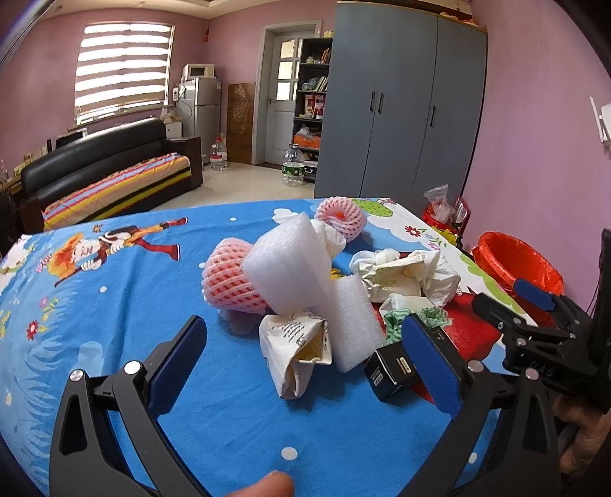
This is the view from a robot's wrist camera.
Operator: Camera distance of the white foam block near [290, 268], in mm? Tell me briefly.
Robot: Estimated at 174 mm.
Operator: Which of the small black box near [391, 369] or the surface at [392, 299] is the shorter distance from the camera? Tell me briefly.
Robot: The small black box near [391, 369] sits closer.
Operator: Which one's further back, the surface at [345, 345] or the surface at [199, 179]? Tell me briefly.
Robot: The surface at [199, 179].
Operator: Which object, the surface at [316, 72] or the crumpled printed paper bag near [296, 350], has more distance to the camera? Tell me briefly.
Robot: Looks like the surface at [316, 72].
